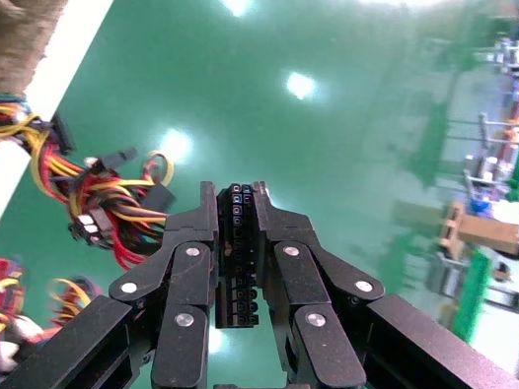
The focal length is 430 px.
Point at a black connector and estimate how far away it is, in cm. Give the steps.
Position in the image: (237, 259)
Endpoints: (236, 327), (240, 184)
Size in the image = √((240 − 236)² + (327 − 184)²) = 143 px
Real size ≈ 4.8 cm
Distance = focal length × real size ÷ size in the image = 430 × 4.8 ÷ 143 = 14.4 cm
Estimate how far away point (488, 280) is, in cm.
390.4
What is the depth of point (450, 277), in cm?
409.9
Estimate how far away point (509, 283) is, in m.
4.057
